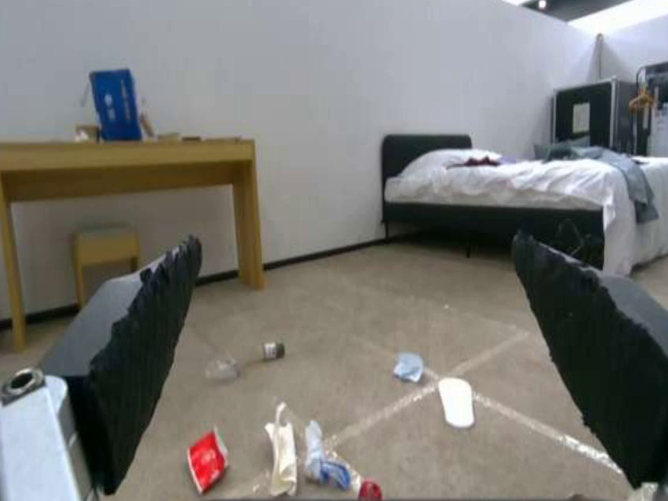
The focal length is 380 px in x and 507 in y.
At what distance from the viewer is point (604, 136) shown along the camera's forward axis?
5.050m

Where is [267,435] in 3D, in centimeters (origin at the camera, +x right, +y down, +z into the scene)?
(-18.6, 38.9, 106.6)

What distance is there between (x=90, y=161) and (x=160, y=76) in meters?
0.763

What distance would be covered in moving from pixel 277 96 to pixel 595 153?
2356 mm

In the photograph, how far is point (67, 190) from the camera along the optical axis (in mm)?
2203

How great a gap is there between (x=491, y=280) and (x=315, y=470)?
72.72 inches

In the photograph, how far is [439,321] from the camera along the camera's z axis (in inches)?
73.72

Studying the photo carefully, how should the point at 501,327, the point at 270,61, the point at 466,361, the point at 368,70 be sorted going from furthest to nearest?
the point at 368,70
the point at 270,61
the point at 501,327
the point at 466,361

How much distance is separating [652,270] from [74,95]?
368.3 cm

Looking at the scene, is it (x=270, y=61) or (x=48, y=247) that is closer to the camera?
(x=48, y=247)

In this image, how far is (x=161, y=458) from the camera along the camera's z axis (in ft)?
3.534

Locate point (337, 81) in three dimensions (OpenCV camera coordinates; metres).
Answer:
(0.032, -1.130, 3.395)

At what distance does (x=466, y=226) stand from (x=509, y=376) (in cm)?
187.1

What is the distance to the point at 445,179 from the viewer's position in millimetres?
3248

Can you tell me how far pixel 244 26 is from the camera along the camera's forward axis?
2.865 meters

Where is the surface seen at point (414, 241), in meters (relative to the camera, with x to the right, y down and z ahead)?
(0.804, -0.072, 3.832)

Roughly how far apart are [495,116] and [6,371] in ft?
16.227

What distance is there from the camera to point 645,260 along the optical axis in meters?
2.502

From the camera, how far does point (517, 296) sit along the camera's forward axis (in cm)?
212.6

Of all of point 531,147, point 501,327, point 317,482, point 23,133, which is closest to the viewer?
point 317,482

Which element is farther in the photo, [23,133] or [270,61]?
[270,61]

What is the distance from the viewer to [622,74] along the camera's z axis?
583.7 centimetres

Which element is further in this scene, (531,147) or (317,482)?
(531,147)
